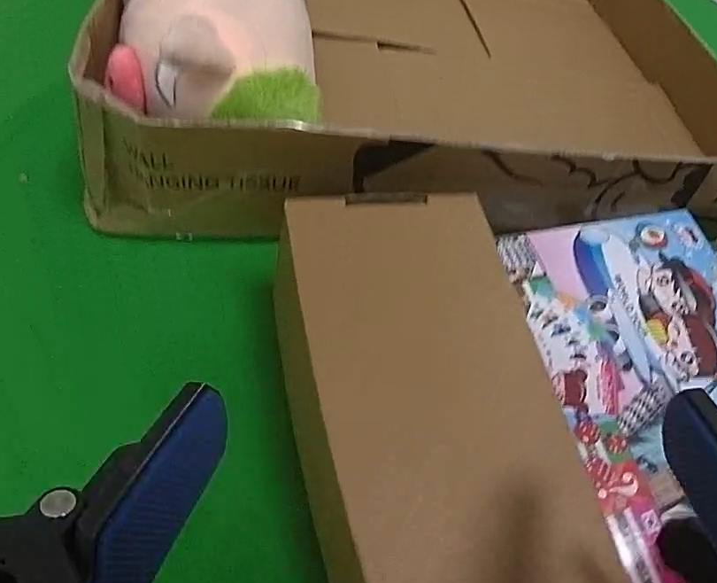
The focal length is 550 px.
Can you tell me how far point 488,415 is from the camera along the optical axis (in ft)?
0.534

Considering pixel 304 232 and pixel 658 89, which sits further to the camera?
pixel 658 89

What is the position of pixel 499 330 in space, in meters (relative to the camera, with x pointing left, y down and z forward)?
(-0.047, 0.014, 0.180)

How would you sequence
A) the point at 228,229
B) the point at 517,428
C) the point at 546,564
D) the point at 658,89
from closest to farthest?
1. the point at 546,564
2. the point at 517,428
3. the point at 228,229
4. the point at 658,89

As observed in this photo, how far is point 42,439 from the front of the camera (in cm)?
19.5

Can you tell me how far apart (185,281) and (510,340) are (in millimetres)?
145

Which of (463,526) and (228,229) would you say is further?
(228,229)

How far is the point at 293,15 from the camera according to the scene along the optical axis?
223mm

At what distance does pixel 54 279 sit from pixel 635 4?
1.793 feet

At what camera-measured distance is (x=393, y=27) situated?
0.385 metres

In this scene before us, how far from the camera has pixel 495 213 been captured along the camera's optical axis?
25.8 cm

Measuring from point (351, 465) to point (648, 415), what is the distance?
0.368 ft

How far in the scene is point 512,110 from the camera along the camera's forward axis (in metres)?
0.359

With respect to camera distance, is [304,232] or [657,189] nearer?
[304,232]

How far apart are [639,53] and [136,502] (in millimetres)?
547

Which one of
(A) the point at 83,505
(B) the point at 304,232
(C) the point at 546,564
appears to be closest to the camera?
(A) the point at 83,505

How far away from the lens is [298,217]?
194 millimetres

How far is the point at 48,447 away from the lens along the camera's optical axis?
0.636 ft

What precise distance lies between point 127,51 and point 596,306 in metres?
0.221

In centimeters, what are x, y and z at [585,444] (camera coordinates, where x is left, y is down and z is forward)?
(-7.7, 5.5, 17.4)

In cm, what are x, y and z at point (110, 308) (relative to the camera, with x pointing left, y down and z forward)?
(11.1, 1.0, 22.6)

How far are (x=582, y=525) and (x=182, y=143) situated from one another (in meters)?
0.191

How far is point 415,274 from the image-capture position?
0.619ft
